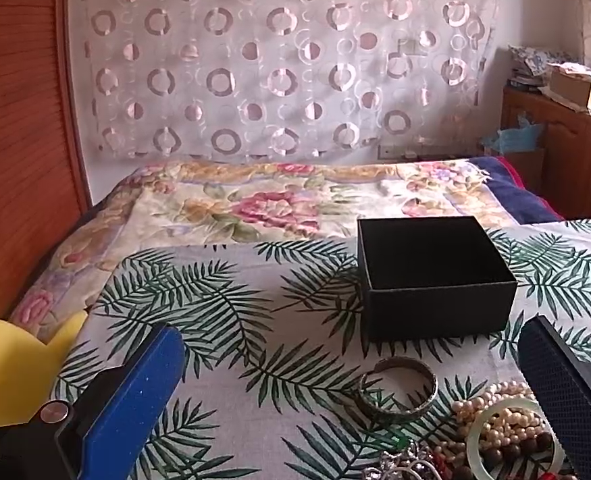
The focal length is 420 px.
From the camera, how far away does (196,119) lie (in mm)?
2131

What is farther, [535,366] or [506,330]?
[506,330]

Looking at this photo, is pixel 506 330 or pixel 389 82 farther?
pixel 389 82

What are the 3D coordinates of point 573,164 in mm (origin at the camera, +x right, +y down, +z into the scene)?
(1266, -332, 1577)

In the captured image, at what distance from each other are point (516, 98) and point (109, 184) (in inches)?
93.95

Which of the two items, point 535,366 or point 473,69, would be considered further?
point 473,69

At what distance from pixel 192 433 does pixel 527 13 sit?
8.445 ft

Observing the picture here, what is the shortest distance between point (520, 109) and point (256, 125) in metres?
1.46

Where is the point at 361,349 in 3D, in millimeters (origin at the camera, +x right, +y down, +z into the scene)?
(55, 94, 345)

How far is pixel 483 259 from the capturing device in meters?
0.38

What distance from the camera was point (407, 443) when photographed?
0.802 feet

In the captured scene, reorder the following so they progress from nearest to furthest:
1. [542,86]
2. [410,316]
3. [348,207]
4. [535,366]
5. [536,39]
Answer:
[535,366] → [410,316] → [348,207] → [542,86] → [536,39]

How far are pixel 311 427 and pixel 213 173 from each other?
1324 millimetres

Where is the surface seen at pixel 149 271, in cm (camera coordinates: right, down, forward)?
(-17.2, 3.9, 46.8)

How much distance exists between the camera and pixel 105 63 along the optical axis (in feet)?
6.38

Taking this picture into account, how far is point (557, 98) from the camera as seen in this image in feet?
5.43

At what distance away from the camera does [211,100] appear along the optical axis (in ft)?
6.84

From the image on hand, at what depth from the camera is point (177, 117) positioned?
2.12 m

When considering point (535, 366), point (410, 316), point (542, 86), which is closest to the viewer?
point (535, 366)

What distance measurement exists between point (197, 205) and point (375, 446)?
1121mm

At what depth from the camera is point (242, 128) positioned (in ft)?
7.12

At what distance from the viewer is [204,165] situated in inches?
61.50

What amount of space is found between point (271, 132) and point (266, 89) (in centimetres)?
23.9
